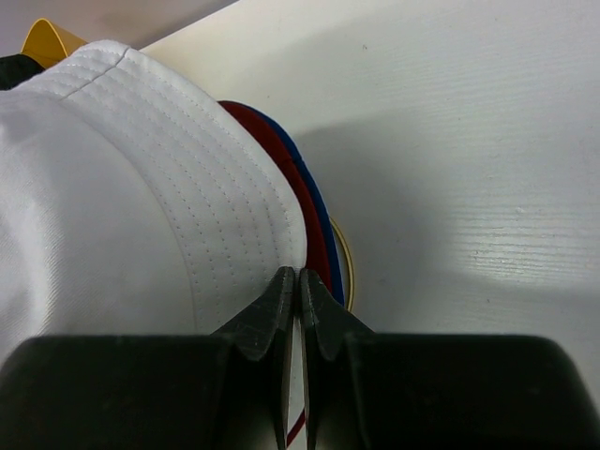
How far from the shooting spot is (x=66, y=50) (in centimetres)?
34.9

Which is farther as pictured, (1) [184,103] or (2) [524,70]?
(2) [524,70]

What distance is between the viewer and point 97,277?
0.116 meters

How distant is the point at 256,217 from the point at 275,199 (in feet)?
0.035

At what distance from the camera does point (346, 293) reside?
27.2cm

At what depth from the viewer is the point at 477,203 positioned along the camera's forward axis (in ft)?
0.731

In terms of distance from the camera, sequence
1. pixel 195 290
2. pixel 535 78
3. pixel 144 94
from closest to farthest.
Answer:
pixel 195 290 → pixel 144 94 → pixel 535 78

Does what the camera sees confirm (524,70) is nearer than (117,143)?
No

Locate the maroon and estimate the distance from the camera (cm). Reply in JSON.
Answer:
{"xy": [298, 191], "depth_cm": 16.5}

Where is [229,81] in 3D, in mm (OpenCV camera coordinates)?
(-70, -146, 375)

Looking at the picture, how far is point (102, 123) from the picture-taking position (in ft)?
0.474

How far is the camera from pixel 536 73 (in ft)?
0.687

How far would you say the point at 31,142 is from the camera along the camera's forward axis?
0.128 metres

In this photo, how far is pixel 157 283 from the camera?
125 mm

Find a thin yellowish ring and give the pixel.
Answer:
(349, 262)

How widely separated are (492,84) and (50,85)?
0.774ft

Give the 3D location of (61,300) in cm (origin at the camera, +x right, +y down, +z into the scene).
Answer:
(-7.1, 2.3, 11.0)

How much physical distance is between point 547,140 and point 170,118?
0.651ft

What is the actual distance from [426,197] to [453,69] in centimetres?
8.5
